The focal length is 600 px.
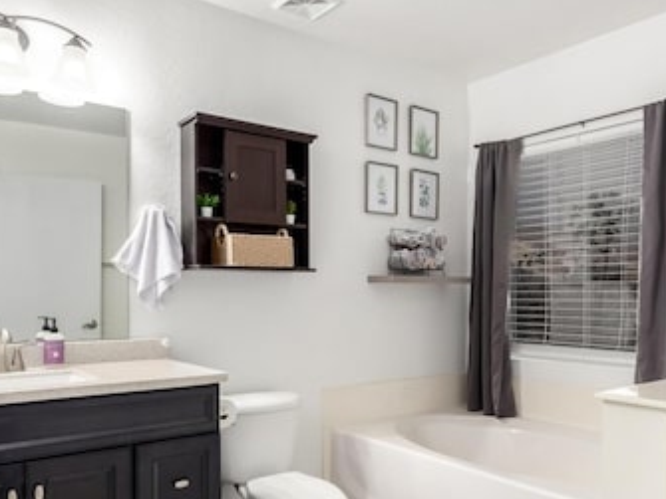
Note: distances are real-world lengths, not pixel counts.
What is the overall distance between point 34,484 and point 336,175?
2067 mm

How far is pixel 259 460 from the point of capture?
2.56 meters

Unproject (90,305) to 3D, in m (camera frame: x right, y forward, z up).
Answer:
(-0.98, 2.42, -0.23)

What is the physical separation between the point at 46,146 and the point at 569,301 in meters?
2.64

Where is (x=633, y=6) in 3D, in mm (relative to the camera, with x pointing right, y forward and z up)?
(1382, 2830, 1107)

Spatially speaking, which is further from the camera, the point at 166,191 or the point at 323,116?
the point at 323,116

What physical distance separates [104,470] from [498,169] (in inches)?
103

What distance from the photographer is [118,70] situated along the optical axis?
8.48ft

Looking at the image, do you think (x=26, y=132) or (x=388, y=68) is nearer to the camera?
(x=26, y=132)

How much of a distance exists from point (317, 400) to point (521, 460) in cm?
112

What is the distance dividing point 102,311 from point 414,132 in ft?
6.66

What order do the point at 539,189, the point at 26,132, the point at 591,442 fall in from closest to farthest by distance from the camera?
1. the point at 26,132
2. the point at 591,442
3. the point at 539,189

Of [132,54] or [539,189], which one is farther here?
[539,189]

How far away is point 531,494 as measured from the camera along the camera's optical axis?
6.94 feet

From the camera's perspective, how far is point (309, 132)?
10.4ft

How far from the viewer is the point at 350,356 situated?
10.6ft

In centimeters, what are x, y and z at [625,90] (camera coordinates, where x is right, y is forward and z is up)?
(145, 302, 78)

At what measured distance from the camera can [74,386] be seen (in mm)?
1799

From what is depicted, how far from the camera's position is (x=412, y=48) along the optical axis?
335cm

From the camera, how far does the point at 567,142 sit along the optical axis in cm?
327

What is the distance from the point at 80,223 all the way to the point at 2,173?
0.32 metres

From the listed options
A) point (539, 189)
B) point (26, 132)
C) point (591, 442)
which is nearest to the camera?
point (26, 132)

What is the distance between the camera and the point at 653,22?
2.93 meters
